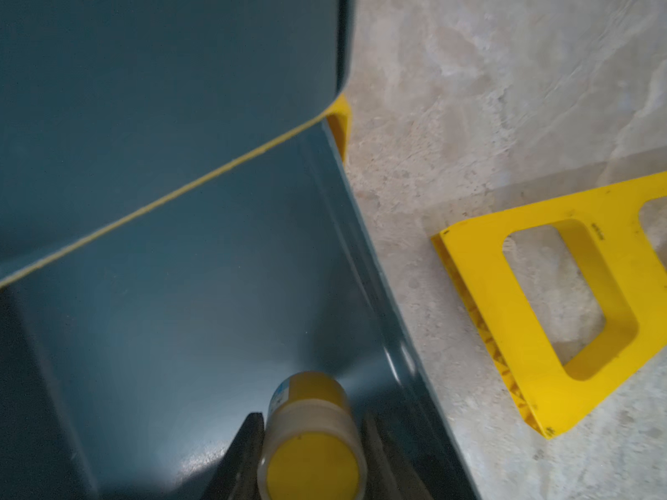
what's the real distance the spot at column 156, row 322 to the spot at column 490, row 284
0.169m
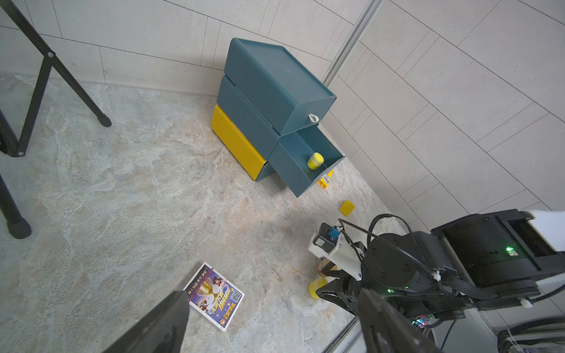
what's the real distance the spot at column 487, row 104 to the spot at column 89, row 65
0.986m
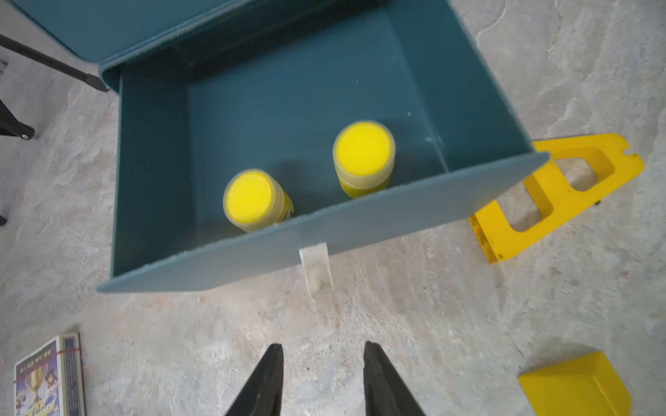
what's the real distance the spot at column 479, row 266 to the spot at column 402, row 261
0.062m
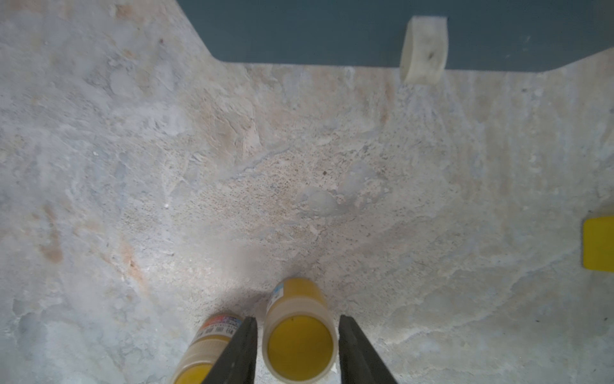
what's the real distance the spot at column 462, row 111 to the spot at column 167, row 105
0.161m
